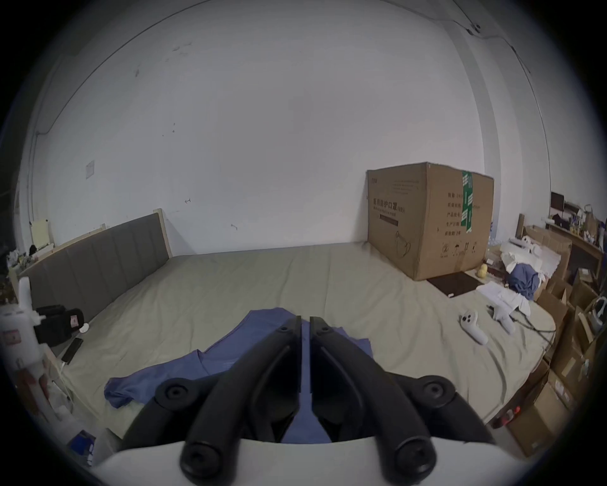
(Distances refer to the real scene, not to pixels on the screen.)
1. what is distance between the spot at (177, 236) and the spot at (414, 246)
150.6cm
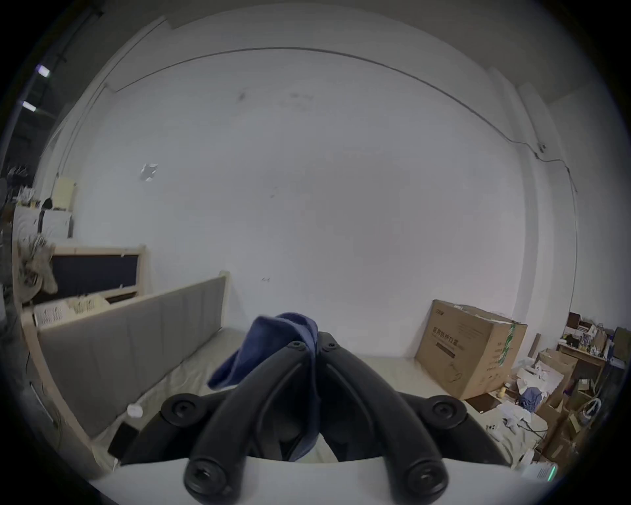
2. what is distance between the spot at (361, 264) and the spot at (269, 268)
60.3cm
